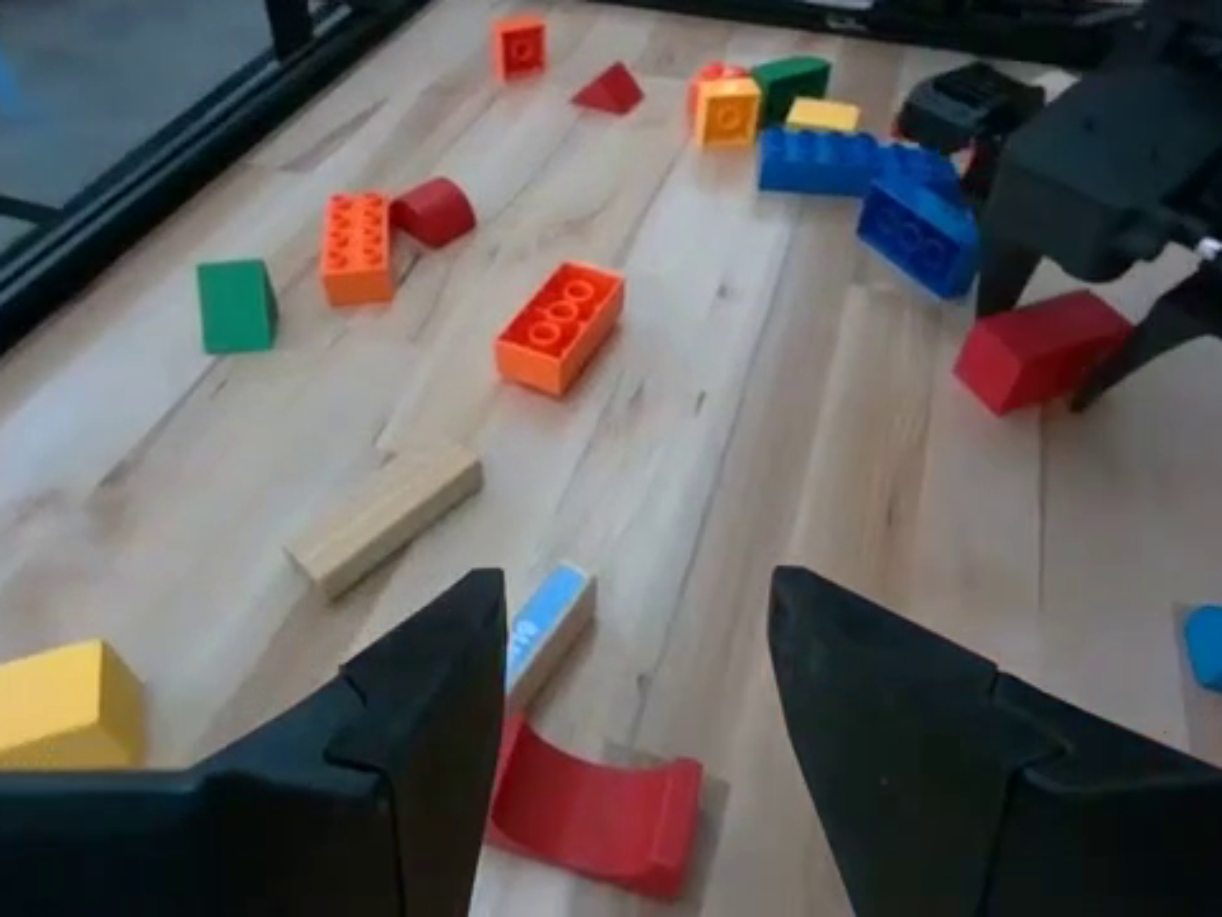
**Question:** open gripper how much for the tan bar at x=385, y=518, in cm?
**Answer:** It measures about 3.0 cm.

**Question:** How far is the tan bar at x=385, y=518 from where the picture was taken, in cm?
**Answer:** Looks like 29.6 cm.

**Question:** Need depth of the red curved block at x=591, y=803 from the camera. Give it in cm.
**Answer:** It's about 23.2 cm away.

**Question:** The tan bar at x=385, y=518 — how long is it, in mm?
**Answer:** 76 mm, roughly.

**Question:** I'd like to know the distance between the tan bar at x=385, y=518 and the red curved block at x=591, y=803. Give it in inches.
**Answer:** That's roughly 4.8 in.

